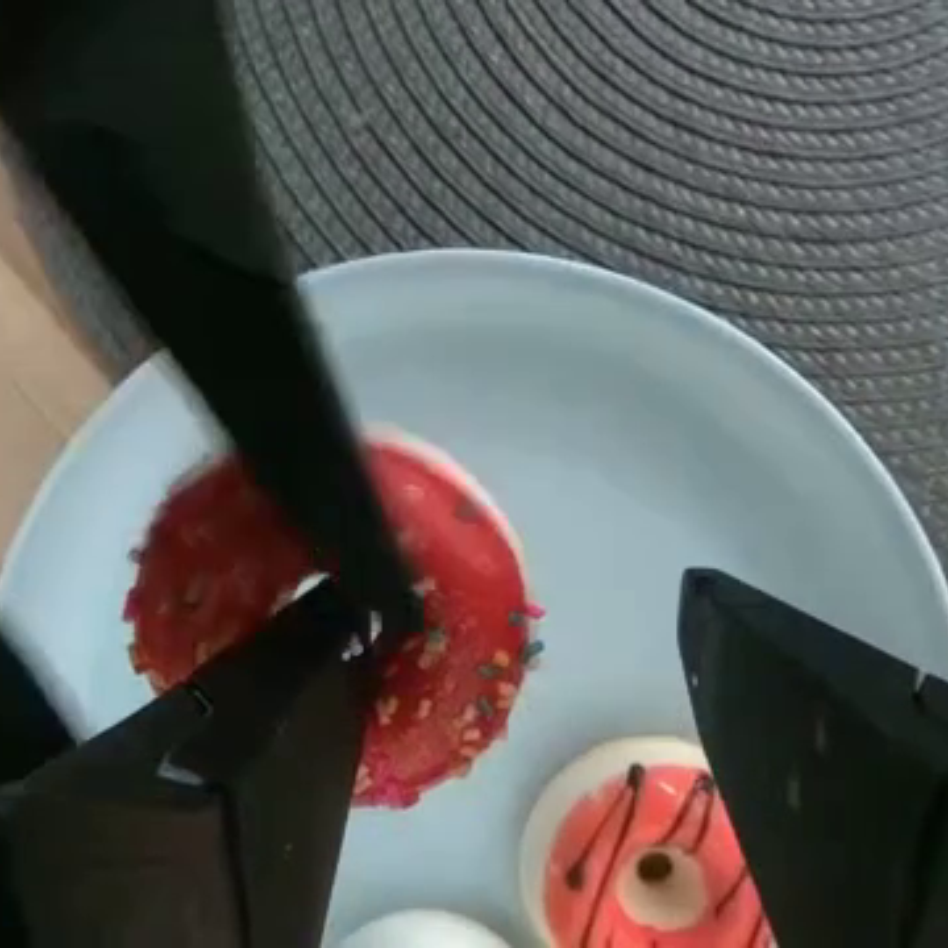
**Question:** Which is the farther of the red donut at (x=464, y=593) and the light-blue plate at (x=680, y=420) from the gripper's fingertips? Format: JSON
**Answer:** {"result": "light-blue plate"}

**Question:** For a robot that picked up the red donut at (x=464, y=593), which way would it carry it to reach the striped red-and-white donut at (x=649, y=843), left or right in the frame? Format: JSON
**Answer:** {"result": "right"}

**Question:** So to get the striped red-and-white donut at (x=649, y=843) to the red donut at (x=464, y=593), are we moving it closer to the camera or farther from the camera? Format: JSON
**Answer:** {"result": "closer"}

**Question:** what vertical direction in the picture gets the gripper away from the striped red-and-white donut at (x=649, y=843), down or up? Format: JSON
**Answer:** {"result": "up"}

